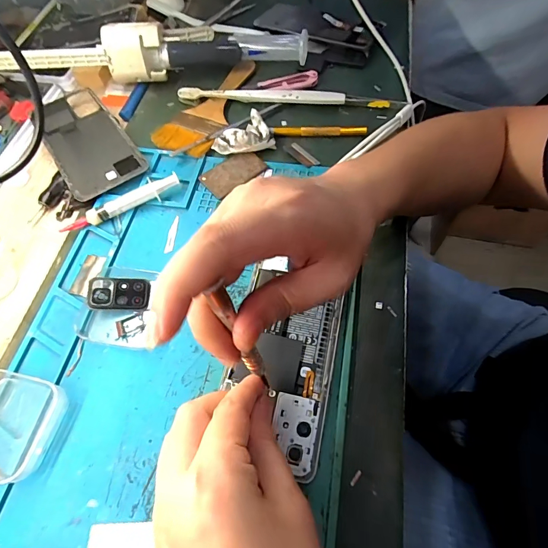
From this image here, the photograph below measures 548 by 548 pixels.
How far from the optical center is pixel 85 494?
0.754 feet

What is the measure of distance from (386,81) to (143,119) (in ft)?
0.90

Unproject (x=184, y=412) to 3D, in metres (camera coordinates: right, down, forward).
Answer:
(-0.049, 0.075, 0.195)

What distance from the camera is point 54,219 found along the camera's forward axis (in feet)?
1.12

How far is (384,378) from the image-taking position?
258mm

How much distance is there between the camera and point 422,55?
0.61 metres

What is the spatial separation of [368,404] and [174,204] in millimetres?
240

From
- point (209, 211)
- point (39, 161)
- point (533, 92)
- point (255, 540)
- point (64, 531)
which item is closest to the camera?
point (255, 540)

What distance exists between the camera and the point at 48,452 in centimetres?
24.2

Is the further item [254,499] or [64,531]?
[64,531]

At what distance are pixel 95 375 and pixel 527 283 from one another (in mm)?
1297

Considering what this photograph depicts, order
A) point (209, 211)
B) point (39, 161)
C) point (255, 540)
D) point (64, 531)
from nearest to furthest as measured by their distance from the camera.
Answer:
point (255, 540) → point (64, 531) → point (209, 211) → point (39, 161)

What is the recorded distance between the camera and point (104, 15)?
1.571ft

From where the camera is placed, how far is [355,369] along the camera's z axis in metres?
0.26

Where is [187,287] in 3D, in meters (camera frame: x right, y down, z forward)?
(-0.032, 0.005, 0.130)

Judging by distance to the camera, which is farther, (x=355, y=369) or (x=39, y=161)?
(x=39, y=161)

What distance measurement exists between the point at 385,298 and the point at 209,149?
22.3 cm

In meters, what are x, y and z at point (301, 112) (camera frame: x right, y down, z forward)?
(0.030, -0.177, 0.393)

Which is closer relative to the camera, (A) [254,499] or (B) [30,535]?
(A) [254,499]

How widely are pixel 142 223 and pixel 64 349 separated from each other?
0.411 feet

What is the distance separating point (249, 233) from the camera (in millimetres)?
139

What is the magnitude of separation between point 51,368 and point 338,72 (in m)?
0.42

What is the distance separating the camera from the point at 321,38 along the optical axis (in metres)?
0.44
